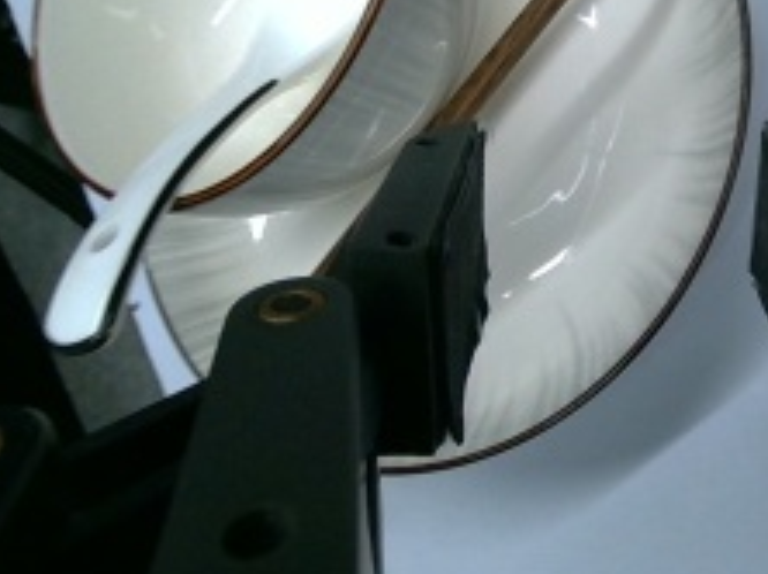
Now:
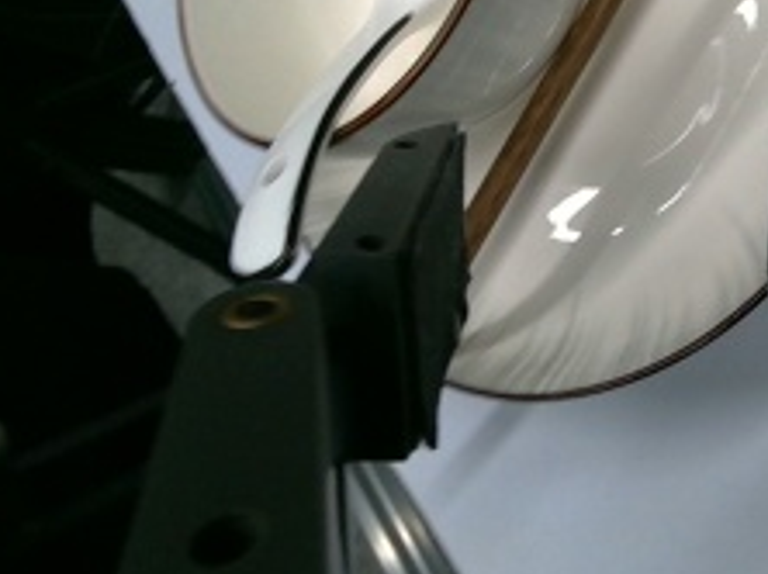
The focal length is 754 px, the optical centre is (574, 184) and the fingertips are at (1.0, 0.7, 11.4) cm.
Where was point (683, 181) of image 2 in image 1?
[559, 249]
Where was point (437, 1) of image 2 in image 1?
[306, 66]
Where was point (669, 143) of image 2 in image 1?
[530, 211]
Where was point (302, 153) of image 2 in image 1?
[139, 220]
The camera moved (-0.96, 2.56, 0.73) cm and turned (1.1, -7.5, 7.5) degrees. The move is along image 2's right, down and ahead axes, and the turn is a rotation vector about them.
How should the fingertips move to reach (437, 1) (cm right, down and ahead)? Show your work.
Match in image 1: (306, 66)
Lens distortion: small
Corrected for the turn = (306, 66) rotated by (-1.1, 7.5, -7.5) degrees = (402, 113)
Disparity in y = 113 - 1 = 112 px
Pixels from centre = 113 - 184 = -71 px
Depth = (focal length * move down - pixels from centre * move ahead) / disparity = (754 * 2.56 - (-71) * 0.73) / 112 = (1930.24 - (-51.83)) / 112 = 1982.07 / 112 = 17.7 cm
Right of the camera = (x - centre x) * depth / focal length = (437 - 574) * 17.7 / 754 = -3.2 cm
Down from the camera = (y - centre y) * depth / focal length = (1 - 184) * 17.7 / 754 = -4.3 cm
From the fingertips = (right, down, depth) - fingertips = (-3.2, -4.3, 17.7) - (1.0, 0.7, 11.4) = (-4.2, -5.0, 6.3) cm
Between the fingers? no
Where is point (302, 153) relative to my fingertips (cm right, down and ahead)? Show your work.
Match in image 1: (139, 220)
Lens distortion: small
Corrected for the turn = (139, 220) rotated by (-1.1, 7.5, -7.5) degrees = (270, 279)
Disparity in y = 279 - 153 = 126 px
Pixels from centre = 279 - 184 = 95 px
Depth = (focal length * move down - pixels from centre * move ahead) / disparity = (754 * 2.56 - 95 * 0.73) / 126 = (1930.24 - 69.35) / 126 = 1860.89 / 126 = 14.8 cm
Right of the camera = (x - centre x) * depth / focal length = (302 - 574) * 14.8 / 754 = -5.3 cm
Down from the camera = (y - centre y) * depth / focal length = (153 - 184) * 14.8 / 754 = -0.6 cm
From the fingertips = (right, down, depth) - fingertips = (-5.3, -0.6, 14.8) - (1.0, 0.7, 11.4) = (-6.3, -1.3, 3.4) cm
Between the fingers? no
